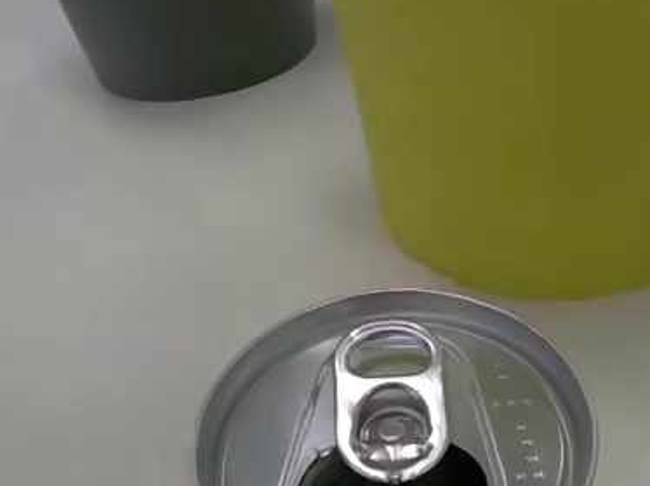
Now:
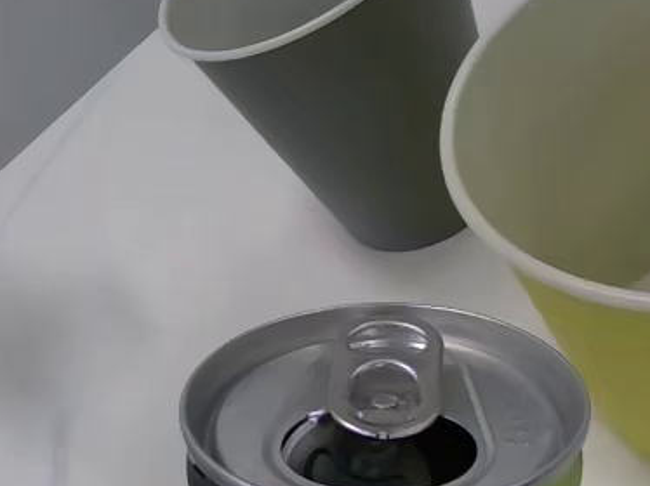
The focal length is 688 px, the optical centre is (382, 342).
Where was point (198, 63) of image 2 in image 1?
out of view
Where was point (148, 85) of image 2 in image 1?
out of view
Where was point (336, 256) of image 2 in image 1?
[76, 103]
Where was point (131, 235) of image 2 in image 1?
out of view
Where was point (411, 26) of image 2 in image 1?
out of view
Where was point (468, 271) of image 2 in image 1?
[244, 118]
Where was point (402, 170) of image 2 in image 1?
out of view
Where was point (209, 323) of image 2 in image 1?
out of view
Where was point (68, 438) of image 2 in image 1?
out of view
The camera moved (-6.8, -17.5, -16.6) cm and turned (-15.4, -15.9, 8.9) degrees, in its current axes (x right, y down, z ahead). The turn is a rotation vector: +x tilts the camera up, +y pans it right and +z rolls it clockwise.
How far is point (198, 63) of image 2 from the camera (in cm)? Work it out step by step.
Same point in image 1: out of view, so can't triangulate
Estimated depth ≈ 41.1 cm
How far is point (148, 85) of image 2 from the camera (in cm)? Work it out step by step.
Same point in image 1: out of view, so can't triangulate
Estimated depth ≈ 88.2 cm
